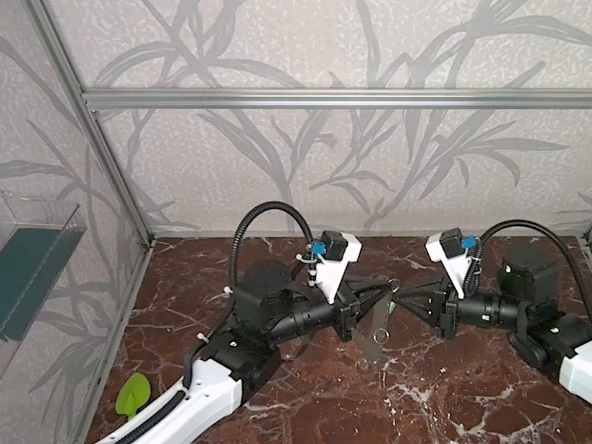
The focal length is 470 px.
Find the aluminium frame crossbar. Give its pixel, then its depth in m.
(89, 99), 0.960 m
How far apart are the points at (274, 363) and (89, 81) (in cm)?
74.3
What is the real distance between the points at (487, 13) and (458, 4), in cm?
5.9
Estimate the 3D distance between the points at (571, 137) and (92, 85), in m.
1.04
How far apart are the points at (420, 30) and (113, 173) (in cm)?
73.7
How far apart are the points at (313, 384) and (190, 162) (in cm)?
59.1
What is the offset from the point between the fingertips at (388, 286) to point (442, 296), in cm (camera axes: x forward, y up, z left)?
-3.5, -1.3, -7.3
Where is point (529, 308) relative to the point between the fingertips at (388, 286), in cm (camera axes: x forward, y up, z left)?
-9.6, -2.6, -17.2
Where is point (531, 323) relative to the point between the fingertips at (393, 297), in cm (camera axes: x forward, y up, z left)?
-10.5, -2.9, -16.9
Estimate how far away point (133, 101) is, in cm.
95.8
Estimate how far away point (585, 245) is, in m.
1.26
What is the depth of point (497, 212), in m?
1.24
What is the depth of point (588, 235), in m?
1.27
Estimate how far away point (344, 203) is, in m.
1.22
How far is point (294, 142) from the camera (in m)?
1.07
